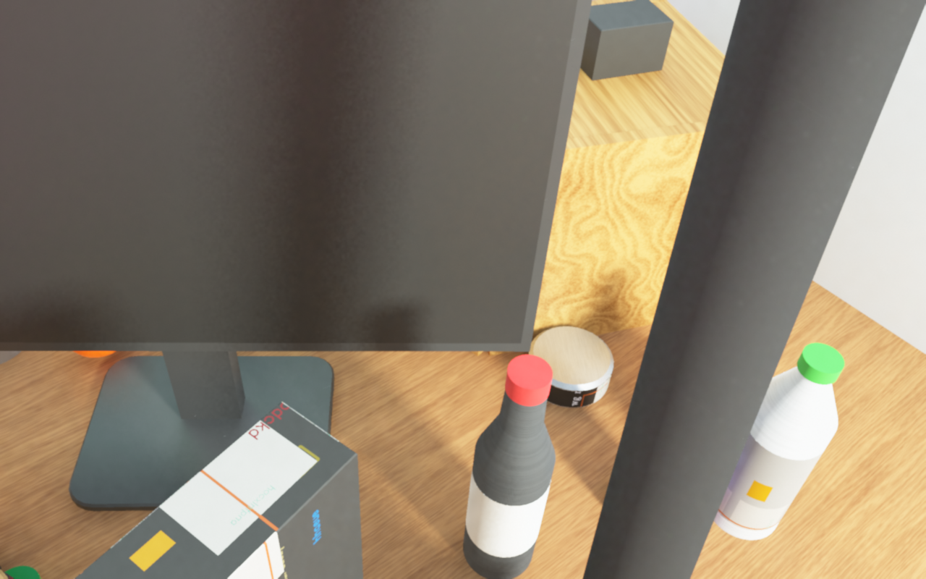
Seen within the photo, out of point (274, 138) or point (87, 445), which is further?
point (87, 445)

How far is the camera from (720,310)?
0.307 meters

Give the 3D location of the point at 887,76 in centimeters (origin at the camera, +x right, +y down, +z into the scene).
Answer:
(13.0, -6.5, 25.4)

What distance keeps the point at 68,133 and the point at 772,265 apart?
17.76 inches

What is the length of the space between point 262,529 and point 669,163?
0.504m

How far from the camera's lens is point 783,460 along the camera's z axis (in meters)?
0.644

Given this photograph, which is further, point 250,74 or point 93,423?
point 93,423

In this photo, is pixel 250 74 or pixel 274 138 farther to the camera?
pixel 274 138

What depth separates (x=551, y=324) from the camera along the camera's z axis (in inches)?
33.68

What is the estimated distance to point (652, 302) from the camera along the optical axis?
0.882m

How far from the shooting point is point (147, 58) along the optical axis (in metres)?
0.504

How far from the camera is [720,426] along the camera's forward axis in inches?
13.44

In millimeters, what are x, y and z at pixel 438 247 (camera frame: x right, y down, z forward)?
(-19, -31, 624)

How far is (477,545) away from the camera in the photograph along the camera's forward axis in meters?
0.660

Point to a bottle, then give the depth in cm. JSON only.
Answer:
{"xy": [783, 444], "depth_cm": 63.3}

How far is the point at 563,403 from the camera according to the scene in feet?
2.655

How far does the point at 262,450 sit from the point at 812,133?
305mm

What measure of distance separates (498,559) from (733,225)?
0.446m

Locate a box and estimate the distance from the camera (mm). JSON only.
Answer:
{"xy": [625, 39], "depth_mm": 764}
